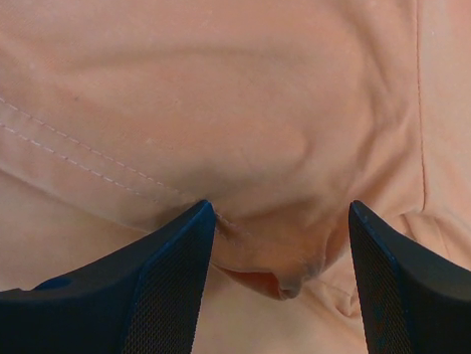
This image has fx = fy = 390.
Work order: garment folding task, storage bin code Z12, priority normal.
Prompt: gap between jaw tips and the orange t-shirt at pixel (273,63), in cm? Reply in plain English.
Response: Distance from the fingertips to the orange t-shirt at pixel (273,63): 5.4 centimeters.

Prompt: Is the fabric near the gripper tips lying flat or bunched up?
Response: Bunched up

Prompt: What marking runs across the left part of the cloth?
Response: Two roughly parallel lines of stitching run along the cloth there.

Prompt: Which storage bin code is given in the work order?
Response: The storage bin code is Z12.

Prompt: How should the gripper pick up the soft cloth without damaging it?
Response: Pinch a raised fold gently and lift slowly so the fabric doesn't get pulled or snagged.

